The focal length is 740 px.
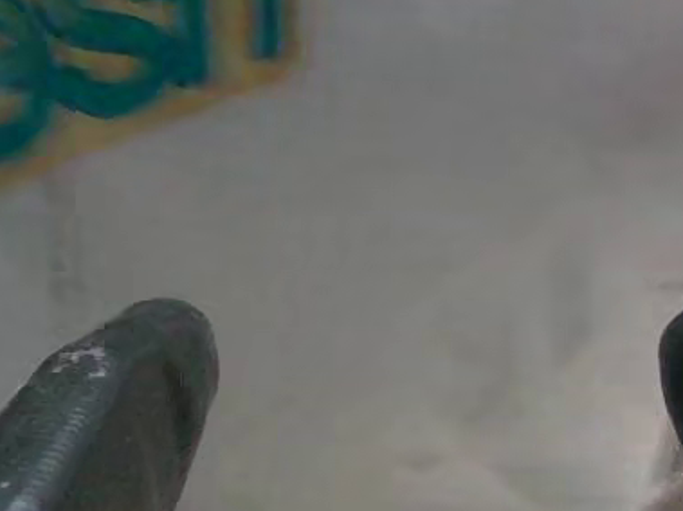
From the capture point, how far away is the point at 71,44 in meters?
0.138

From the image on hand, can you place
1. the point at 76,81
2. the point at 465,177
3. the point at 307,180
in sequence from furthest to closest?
the point at 465,177 → the point at 307,180 → the point at 76,81

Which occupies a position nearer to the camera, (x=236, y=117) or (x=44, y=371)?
(x=44, y=371)

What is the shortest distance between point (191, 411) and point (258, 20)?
3.81 inches

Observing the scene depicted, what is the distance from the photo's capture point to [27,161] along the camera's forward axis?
14.3 cm

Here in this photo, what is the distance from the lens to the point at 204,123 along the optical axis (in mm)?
162

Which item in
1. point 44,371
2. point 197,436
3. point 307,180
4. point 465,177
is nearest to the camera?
point 44,371

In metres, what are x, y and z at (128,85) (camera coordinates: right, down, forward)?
(-0.041, -0.033, 0.148)

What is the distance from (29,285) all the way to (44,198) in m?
0.019

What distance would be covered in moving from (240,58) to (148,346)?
0.313ft

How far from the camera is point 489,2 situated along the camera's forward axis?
0.203 meters

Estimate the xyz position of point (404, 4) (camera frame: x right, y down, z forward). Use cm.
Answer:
(1.6, -6.2, 18.3)

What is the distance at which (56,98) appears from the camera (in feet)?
0.463

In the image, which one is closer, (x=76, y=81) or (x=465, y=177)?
(x=76, y=81)

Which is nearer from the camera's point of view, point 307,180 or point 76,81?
point 76,81

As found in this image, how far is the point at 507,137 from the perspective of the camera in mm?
235

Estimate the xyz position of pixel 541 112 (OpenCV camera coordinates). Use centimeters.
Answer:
(6.6, -4.7, 24.0)

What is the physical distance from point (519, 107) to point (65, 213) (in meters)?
0.142

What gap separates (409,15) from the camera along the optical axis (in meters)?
0.186

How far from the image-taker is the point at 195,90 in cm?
15.7

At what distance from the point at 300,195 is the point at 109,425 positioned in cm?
12.5

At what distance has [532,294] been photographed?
28.9 cm
